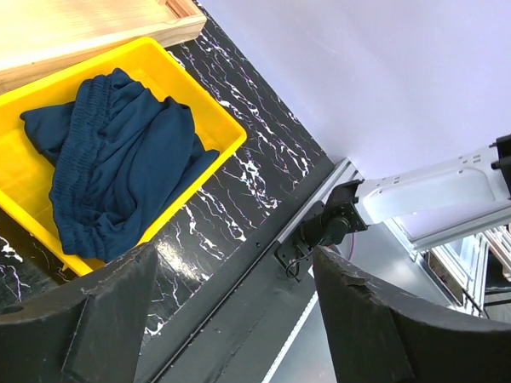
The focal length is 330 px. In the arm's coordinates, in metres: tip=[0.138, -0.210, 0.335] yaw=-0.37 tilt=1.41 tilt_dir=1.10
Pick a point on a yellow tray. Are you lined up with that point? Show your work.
Yellow tray: pixel (7, 169)
Where the gripper would land if lowered vertically: (92, 337)
Offset right in the image ≈ -0.144 m
Offset up in the image ≈ 0.189 m
Image right, in the arm's axes = (cos(yaw), sin(yaw)) = (cos(-0.37), sin(-0.37)) = (0.932, -0.362)
Image up, in the arm's axes = (-sin(yaw), cos(yaw)) = (0.362, 0.932)
Move = offset right × image right + offset up × image up = -0.144 × (0.932, -0.362) + 0.189 × (0.362, 0.932) = (-0.066, 0.228) m
Goal = tip + move = (0.138, -0.210) + (-0.066, 0.228) = (0.072, 0.018) m
Length of the move = √((-0.066)² + 0.228²) = 0.237 m
Lined up (within 0.02 m)? 0.237 ≥ 0.02, so no
